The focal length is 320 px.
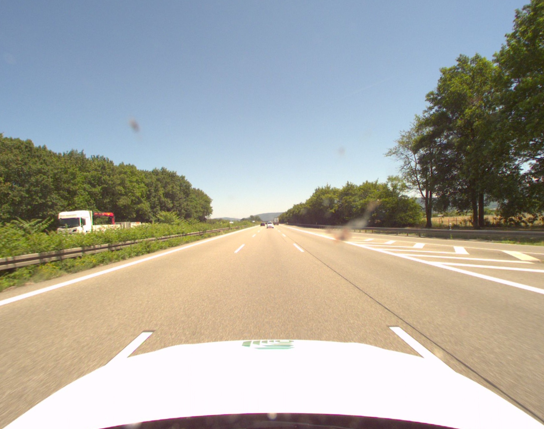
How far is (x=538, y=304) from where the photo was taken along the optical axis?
5687 millimetres

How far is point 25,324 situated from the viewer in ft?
15.6

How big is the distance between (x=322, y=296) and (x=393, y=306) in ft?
4.56

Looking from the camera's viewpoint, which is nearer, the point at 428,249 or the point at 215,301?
the point at 215,301

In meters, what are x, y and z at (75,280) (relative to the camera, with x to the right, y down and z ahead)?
(-5.43, 1.80, 8.66)

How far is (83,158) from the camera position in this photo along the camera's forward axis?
6632 centimetres

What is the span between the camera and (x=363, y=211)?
62.6m

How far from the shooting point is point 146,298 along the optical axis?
21.1ft

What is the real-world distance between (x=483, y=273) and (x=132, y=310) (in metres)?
8.99

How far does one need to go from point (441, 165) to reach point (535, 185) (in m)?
12.0

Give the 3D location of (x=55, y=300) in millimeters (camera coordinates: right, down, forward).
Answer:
(-4412, 1730, 6376)

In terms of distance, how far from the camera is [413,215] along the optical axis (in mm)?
55887

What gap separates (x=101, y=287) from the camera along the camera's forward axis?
7550mm

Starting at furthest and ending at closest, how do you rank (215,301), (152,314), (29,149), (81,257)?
(29,149), (81,257), (215,301), (152,314)

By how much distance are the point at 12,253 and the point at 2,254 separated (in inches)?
9.6

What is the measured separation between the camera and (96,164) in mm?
70916

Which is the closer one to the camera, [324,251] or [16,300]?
[16,300]

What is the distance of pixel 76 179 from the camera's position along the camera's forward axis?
58133 millimetres

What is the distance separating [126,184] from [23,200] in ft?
73.5

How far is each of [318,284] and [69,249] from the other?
28.3ft

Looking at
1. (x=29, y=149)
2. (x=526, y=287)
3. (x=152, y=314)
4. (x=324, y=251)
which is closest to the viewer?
(x=152, y=314)

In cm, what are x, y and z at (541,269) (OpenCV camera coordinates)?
(780, 159, 946)

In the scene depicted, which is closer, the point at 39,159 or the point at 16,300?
the point at 16,300
